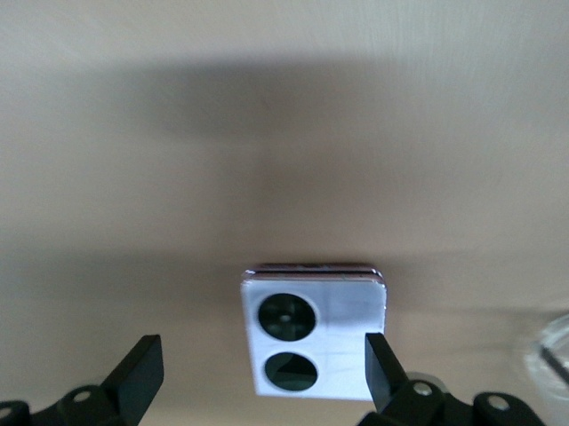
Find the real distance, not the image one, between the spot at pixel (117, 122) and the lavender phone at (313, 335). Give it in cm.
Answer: The 3D distance between the spot at pixel (117, 122) and the lavender phone at (313, 335) comes to 14.9 cm.
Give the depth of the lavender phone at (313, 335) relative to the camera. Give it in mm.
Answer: Relative to the camera, the lavender phone at (313, 335) sits at a depth of 189 mm.
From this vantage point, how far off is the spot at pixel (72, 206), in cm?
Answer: The camera sees the spot at pixel (72, 206) at a depth of 18.9 cm.
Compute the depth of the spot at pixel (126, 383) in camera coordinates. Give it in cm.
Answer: The depth of the spot at pixel (126, 383) is 11.6 cm.
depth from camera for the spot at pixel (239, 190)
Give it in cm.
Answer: The camera sees the spot at pixel (239, 190) at a depth of 17.3 cm.
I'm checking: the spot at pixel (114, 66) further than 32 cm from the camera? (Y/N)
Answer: N
